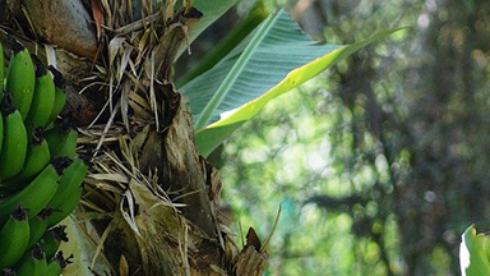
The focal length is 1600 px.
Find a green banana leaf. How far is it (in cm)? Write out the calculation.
Position in the image: (259, 77)
Endpoints: (193, 118), (400, 28)
Apparent size = √((400 − 193)² + (118 − 28)²) = 226 px
True size ≈ 40.1 cm
Distance from the camera = focal length × true size ÷ apparent size = 1600 × 40.1 ÷ 226 = 283.9 cm
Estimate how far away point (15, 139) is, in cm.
190.5
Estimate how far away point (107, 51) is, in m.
2.16
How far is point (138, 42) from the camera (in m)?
2.18
